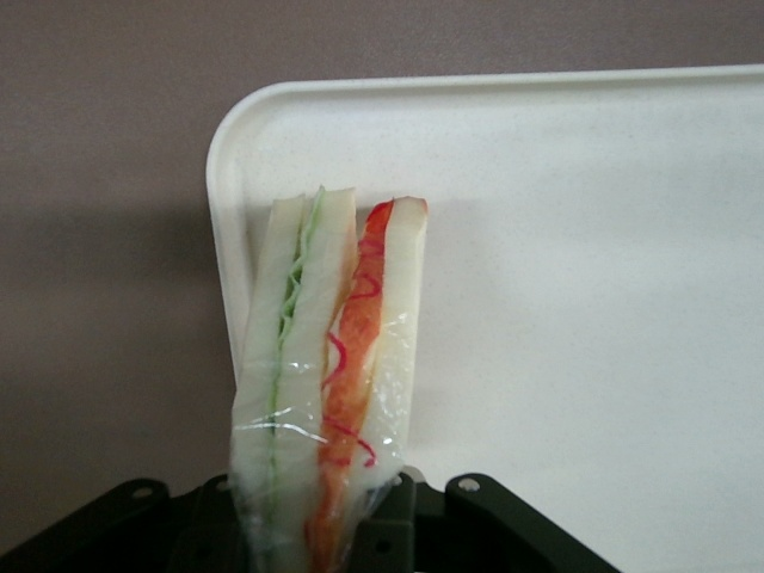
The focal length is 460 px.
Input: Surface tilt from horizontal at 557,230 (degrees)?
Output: 1°
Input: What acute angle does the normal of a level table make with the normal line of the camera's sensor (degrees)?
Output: 14°
